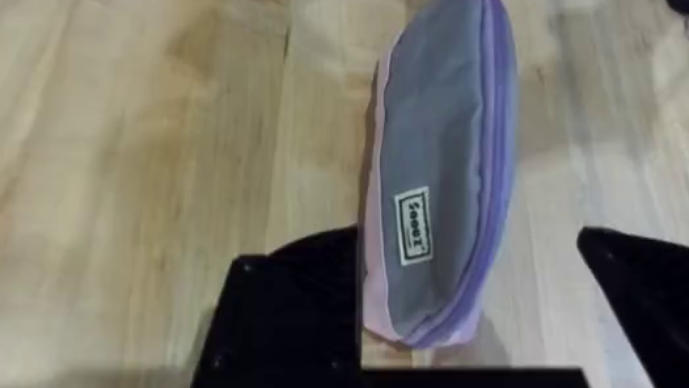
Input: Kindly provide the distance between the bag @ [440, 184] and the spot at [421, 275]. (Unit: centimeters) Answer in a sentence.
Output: The segment joining the bag @ [440, 184] and the spot at [421, 275] has a length of 5.1 centimeters.
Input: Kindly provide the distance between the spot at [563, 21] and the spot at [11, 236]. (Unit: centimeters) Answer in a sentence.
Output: The segment joining the spot at [563, 21] and the spot at [11, 236] has a length of 44.9 centimeters.
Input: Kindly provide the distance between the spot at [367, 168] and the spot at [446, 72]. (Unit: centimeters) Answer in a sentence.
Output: The segment joining the spot at [367, 168] and the spot at [446, 72] has a length of 8.4 centimeters.
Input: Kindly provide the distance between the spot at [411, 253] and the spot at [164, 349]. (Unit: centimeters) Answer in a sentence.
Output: The segment joining the spot at [411, 253] and the spot at [164, 349] has a length of 14.1 centimeters.
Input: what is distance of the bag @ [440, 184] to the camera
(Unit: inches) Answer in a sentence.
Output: The distance from the camera to the bag @ [440, 184] is 10.2 inches.
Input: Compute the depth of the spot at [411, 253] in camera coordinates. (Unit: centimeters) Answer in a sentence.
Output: The spot at [411, 253] sits 26.4 centimeters from the camera.
